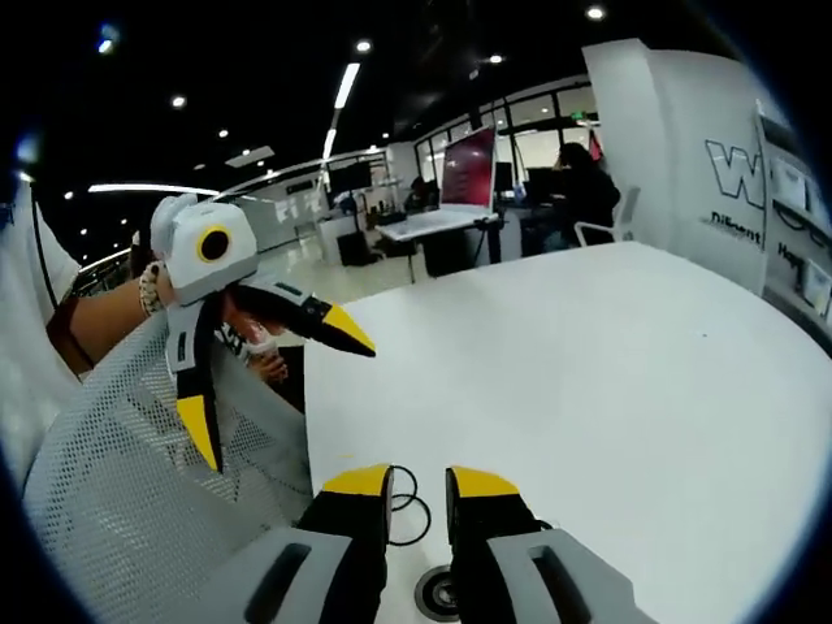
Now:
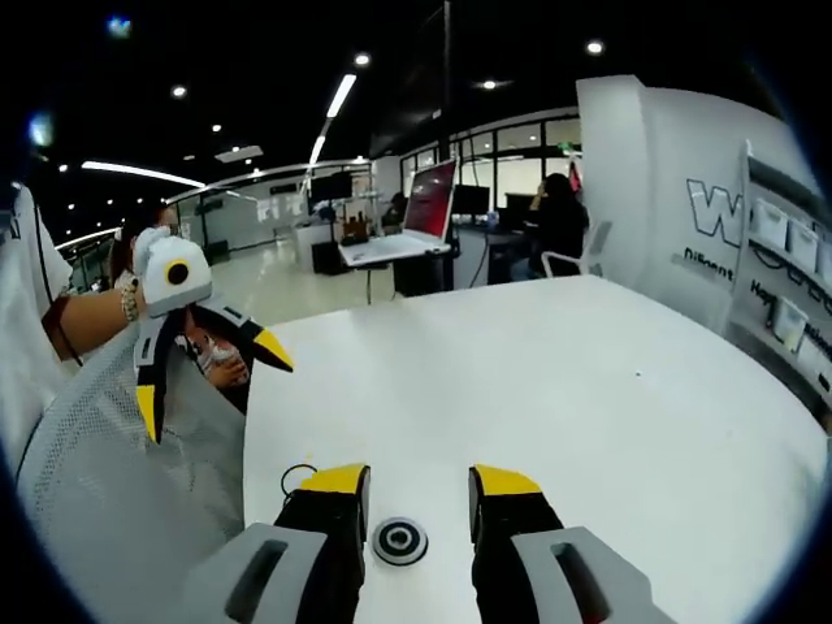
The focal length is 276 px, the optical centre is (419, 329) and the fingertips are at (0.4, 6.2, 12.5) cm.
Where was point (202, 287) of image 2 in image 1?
[247, 261]
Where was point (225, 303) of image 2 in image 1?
[276, 279]
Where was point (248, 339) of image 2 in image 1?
[315, 320]
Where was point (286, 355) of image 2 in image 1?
[365, 336]
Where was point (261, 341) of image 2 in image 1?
[332, 321]
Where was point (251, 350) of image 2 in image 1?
[319, 333]
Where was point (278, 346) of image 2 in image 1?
[354, 326]
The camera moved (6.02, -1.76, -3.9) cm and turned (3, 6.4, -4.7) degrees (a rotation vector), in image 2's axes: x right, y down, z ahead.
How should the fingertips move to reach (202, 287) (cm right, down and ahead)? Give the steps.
Match in image 1: (247, 261)
Lens distortion: too large to triangulate
Depth: about 20.4 cm
Right of the camera: about -21.1 cm
Down from the camera: about -4.1 cm
From the fingertips = (right, down, depth) - fingertips = (-21.1, -4.1, 20.4) - (0.4, 6.2, 12.5) = (-21.5, -10.3, 7.9) cm
Between the fingers? no
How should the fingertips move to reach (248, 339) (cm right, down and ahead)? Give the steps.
Match in image 1: (315, 320)
Lens distortion: too large to triangulate
Depth: about 22.4 cm
Right of the camera: about -16.1 cm
Down from the camera: about 1.0 cm
From the fingertips = (right, down, depth) - fingertips = (-16.1, 1.0, 22.4) - (0.4, 6.2, 12.5) = (-16.5, -5.2, 9.9) cm
Between the fingers? no
